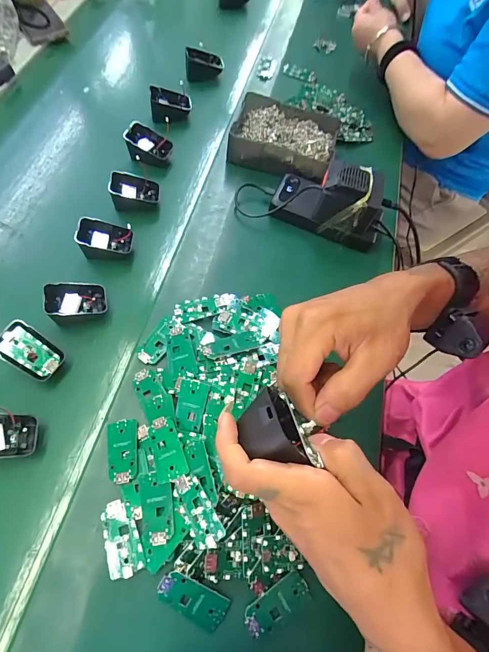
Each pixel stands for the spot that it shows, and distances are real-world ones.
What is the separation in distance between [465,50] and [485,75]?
0.074 metres

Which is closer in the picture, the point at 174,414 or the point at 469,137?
the point at 174,414

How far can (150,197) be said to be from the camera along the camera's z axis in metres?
0.522

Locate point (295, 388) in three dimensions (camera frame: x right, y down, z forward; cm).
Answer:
(3.2, 4.2, 23.0)

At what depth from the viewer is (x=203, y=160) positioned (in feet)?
1.942

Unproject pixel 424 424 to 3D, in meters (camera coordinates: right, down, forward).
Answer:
(0.209, 0.119, 0.423)

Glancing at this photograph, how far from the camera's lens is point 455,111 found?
0.618 m

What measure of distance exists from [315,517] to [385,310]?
13.7 cm

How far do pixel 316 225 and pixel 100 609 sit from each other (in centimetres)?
50.6

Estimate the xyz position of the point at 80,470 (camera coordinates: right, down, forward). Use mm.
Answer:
(-168, 148, 335)

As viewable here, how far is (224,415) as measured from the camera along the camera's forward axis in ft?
0.718

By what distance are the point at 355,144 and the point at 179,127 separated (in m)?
0.303

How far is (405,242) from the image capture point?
86.0cm

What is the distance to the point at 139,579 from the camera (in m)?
0.289

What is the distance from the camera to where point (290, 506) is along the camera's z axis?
0.628 ft

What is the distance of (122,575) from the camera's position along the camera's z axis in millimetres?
289

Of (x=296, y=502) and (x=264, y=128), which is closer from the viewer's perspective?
(x=296, y=502)

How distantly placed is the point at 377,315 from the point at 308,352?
0.174ft

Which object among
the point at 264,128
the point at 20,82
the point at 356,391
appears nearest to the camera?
the point at 356,391

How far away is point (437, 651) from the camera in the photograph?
0.178 m

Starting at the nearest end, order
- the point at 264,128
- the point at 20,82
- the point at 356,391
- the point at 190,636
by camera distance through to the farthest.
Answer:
the point at 356,391 < the point at 190,636 < the point at 264,128 < the point at 20,82

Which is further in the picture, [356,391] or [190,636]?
[190,636]

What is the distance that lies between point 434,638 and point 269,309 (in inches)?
12.74
